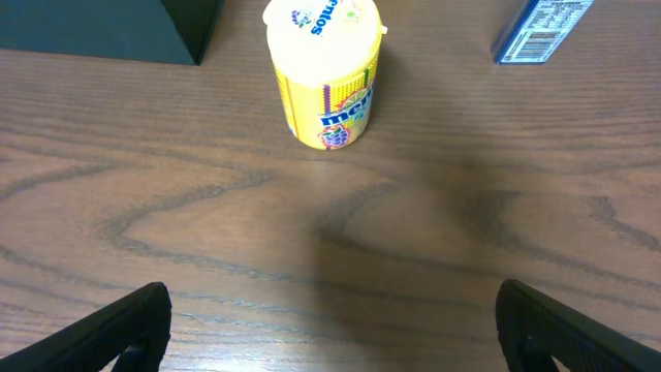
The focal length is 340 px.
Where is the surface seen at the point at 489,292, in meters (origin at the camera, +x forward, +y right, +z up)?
(0.193, 0.094, -0.063)

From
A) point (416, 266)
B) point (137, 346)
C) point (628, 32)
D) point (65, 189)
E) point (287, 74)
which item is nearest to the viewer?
point (137, 346)

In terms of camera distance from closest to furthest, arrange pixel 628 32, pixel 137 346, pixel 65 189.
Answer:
pixel 137 346 < pixel 65 189 < pixel 628 32

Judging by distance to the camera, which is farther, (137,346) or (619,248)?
(619,248)

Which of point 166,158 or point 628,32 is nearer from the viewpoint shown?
point 166,158

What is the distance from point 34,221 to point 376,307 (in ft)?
0.743

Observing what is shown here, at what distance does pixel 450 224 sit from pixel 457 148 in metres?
0.055

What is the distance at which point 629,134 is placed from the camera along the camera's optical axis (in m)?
0.229

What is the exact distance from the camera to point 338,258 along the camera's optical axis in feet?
0.667

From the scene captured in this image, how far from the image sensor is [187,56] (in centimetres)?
25.1

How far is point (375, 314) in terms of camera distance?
7.51 inches

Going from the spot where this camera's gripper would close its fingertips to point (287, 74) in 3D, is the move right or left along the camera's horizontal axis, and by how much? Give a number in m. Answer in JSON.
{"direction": "left", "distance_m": 0.019}

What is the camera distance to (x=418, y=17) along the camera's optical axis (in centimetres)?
27.6

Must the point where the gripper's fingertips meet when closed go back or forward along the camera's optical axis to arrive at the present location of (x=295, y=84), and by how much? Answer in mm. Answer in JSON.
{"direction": "forward", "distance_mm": 71}

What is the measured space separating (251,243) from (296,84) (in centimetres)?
10.1

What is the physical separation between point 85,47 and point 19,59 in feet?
0.213

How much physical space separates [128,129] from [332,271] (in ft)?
0.586

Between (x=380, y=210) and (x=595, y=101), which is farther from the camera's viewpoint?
(x=595, y=101)

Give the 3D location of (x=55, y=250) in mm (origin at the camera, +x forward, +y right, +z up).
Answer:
(210, -172, -42)

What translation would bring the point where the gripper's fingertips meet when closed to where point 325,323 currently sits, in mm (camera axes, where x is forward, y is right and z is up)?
(95, -1, -44)

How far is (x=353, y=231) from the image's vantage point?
0.209 meters

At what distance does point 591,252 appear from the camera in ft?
0.655

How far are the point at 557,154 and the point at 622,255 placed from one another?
7.1 cm

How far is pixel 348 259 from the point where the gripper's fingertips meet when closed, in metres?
0.109

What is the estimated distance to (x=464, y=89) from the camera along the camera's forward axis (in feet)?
0.810

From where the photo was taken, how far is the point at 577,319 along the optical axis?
0.228 feet

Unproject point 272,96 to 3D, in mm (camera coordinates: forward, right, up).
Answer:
(249, -41, 65)
